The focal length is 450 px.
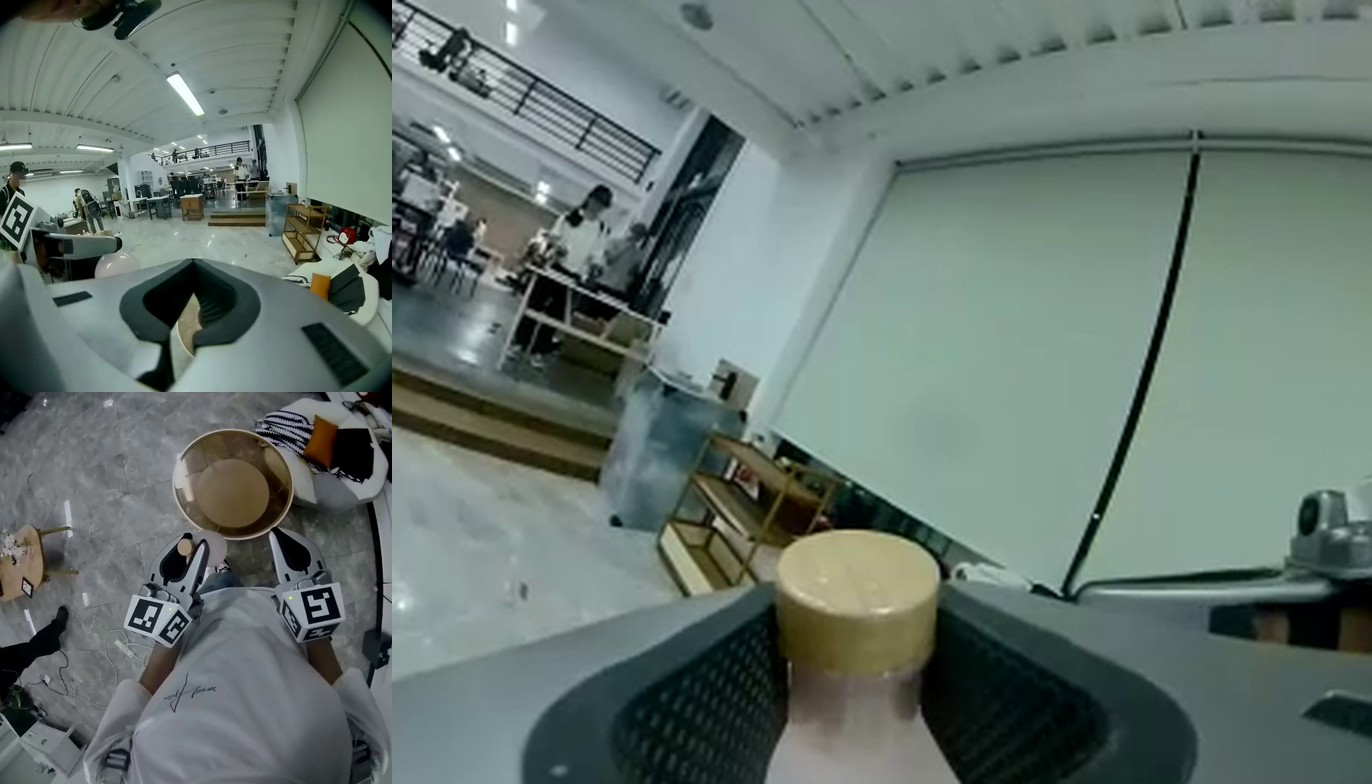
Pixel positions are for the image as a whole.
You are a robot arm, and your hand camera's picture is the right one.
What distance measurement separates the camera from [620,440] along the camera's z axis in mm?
2307

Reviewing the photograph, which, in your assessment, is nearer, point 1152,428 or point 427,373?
point 1152,428

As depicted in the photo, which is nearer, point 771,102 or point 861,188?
point 861,188

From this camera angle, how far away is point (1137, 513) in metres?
1.387

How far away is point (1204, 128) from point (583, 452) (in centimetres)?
350.8

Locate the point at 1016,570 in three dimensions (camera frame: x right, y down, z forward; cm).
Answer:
(48.4, 64.0, 157.5)

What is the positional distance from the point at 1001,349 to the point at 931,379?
0.342 metres

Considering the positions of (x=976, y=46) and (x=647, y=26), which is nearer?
(x=976, y=46)

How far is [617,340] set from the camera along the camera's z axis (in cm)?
342.3

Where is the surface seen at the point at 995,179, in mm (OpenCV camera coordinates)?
(577, -1047, 2126)

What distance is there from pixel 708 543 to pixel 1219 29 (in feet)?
10.361

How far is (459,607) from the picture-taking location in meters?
1.006

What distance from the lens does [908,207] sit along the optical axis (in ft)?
8.057

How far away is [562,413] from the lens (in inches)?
100.58

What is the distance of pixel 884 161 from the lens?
101.97 inches

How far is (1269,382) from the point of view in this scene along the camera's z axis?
1210 millimetres

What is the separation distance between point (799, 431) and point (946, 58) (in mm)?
2110
